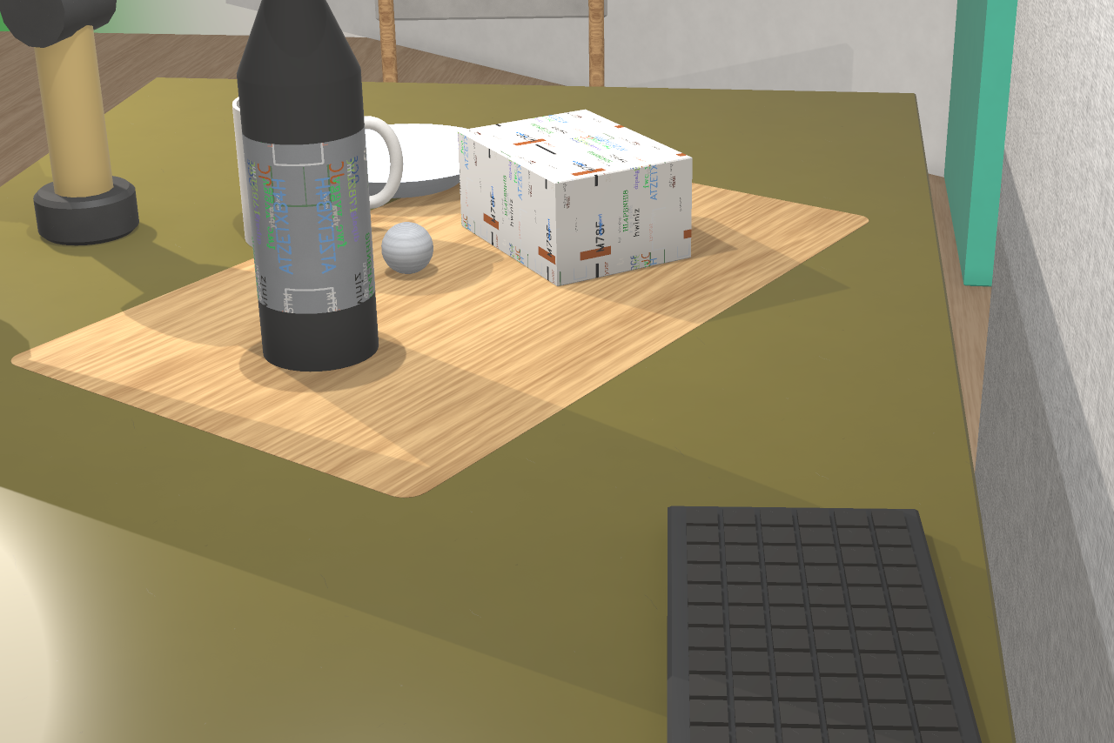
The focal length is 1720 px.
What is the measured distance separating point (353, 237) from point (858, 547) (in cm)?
39.7

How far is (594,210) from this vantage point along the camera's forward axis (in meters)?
1.224

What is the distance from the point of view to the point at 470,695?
771 mm

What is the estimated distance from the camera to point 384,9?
10.186 ft

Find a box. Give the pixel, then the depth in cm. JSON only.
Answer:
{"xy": [575, 195], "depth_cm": 121.1}

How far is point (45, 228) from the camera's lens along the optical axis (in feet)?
4.366

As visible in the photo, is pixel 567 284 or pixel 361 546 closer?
pixel 361 546

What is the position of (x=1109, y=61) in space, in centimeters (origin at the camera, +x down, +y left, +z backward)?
(-20.2, -35.9, -112.0)

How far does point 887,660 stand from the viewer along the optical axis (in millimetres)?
760

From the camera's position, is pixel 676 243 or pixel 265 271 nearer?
pixel 265 271

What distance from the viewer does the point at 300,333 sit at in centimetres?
109.1

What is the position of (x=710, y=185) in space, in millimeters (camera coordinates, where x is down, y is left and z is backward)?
(-155, -128, -1439)

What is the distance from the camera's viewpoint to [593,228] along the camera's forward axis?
1228 millimetres

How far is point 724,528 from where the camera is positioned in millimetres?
872

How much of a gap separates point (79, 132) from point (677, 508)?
643 mm

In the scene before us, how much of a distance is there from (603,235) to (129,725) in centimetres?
58.5

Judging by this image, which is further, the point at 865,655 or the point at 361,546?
the point at 361,546

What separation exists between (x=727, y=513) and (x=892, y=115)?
0.837m
